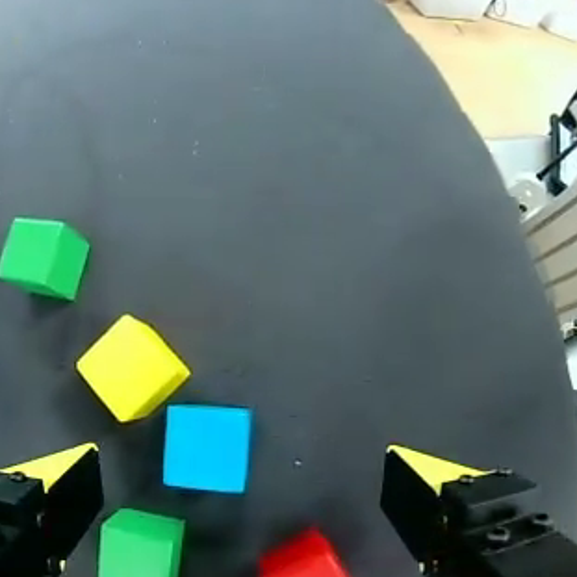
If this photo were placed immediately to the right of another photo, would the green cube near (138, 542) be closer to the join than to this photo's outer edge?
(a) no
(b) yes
(b) yes
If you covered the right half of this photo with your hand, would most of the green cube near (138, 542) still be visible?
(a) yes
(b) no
(a) yes
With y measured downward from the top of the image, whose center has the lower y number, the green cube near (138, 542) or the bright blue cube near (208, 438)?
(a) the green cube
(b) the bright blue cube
(b) the bright blue cube
